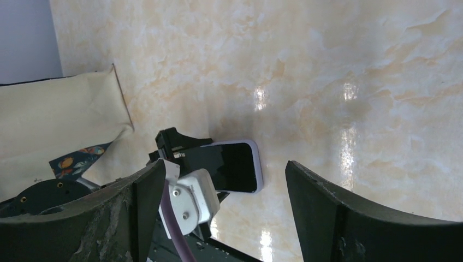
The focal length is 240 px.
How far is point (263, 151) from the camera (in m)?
0.316
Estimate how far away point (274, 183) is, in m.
0.315
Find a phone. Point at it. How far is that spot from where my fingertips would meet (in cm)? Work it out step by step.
Where the fingertips would meet: pixel (225, 165), depth: about 14.9 cm
Phone: pixel (229, 159), depth: about 33.8 cm
Ahead = object depth - fingertip depth = 33.8 - 14.9 = 18.9 cm
Right of the fingertips: about 0.0 cm
Down from the fingertips: about 1.8 cm
Total distance = sqrt(ahead^2 + right^2 + down^2) = sqrt(18.9^2 + 0.0^2 + 1.8^2) = 19.0 cm
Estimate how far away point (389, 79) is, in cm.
21.8
